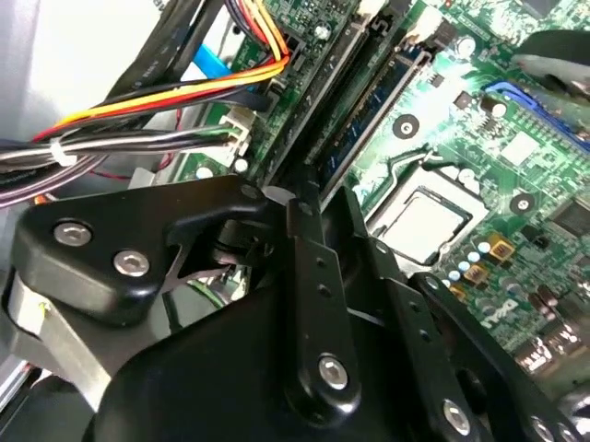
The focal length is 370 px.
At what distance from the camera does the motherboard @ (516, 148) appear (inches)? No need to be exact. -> 7
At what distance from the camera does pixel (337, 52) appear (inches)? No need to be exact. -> 6
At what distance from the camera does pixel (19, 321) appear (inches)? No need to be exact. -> 3
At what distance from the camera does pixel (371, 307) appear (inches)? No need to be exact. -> 4
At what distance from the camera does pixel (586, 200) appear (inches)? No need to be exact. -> 7
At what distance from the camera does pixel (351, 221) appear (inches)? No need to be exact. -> 5
